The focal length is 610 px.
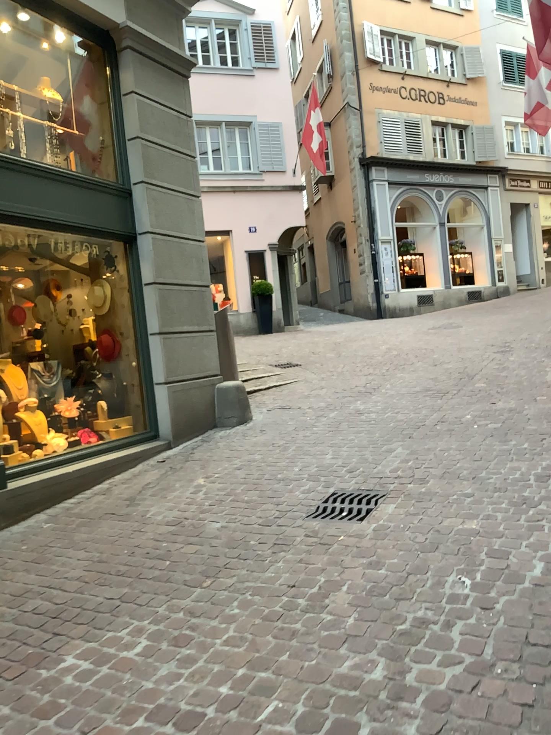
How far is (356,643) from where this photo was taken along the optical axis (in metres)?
2.20

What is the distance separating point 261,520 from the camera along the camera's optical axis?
3631mm

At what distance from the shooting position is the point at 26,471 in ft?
15.7

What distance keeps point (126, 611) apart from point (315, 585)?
2.78 feet

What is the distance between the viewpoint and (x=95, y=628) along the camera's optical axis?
261 centimetres

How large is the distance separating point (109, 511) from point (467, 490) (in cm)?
233

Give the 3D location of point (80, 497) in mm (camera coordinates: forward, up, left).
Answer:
(4570, -1022, 1444)

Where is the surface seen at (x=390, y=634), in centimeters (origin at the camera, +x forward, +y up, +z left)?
(222, -100, -42)

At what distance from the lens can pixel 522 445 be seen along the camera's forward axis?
426 cm

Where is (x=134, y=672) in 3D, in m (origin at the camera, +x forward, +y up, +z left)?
(2.27, -1.16, 0.52)

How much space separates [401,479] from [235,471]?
136cm

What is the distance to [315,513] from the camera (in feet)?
11.8

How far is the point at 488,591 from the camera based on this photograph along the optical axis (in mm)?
2428

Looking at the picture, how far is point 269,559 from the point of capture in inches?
120

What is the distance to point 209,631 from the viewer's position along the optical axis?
8.05ft

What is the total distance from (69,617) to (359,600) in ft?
4.25
